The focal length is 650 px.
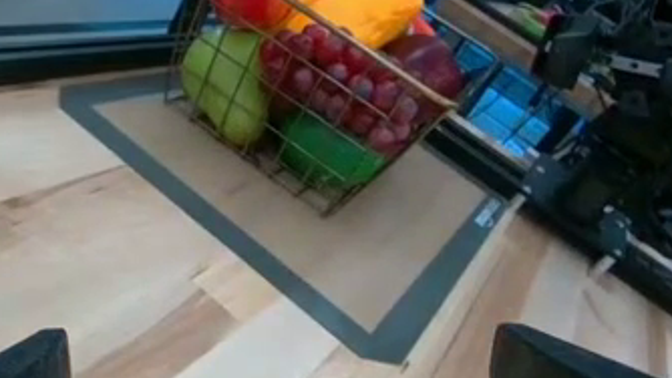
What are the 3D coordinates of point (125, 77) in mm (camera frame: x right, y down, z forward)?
(-169, -90, 512)

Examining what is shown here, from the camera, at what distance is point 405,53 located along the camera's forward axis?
1.711 feet

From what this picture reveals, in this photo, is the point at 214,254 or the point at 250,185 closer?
the point at 214,254

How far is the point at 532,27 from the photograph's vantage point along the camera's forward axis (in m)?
2.329

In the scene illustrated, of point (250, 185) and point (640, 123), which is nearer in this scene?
point (250, 185)

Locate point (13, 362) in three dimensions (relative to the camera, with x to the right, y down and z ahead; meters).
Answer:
(-0.045, 0.024, 0.083)

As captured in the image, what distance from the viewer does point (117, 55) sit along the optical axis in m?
0.510

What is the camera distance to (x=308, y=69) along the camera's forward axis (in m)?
0.473

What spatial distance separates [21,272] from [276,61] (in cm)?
25.8

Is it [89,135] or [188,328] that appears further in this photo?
[89,135]

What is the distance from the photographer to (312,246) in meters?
0.456

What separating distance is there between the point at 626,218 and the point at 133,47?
56.6cm

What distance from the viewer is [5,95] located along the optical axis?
1.308ft

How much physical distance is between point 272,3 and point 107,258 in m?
0.236

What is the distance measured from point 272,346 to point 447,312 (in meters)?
0.176

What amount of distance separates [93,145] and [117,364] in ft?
0.589

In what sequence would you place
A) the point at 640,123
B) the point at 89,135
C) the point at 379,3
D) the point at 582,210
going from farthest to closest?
1. the point at 582,210
2. the point at 640,123
3. the point at 379,3
4. the point at 89,135

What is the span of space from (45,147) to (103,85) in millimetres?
114

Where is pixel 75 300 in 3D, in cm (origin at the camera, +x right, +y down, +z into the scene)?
(-12.4, 5.3, 29.3)

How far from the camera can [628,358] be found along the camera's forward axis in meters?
0.588

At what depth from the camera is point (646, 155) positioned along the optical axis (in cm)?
71.0

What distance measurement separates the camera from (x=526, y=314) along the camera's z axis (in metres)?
0.549

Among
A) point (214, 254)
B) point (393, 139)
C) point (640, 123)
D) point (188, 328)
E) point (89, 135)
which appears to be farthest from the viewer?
point (640, 123)
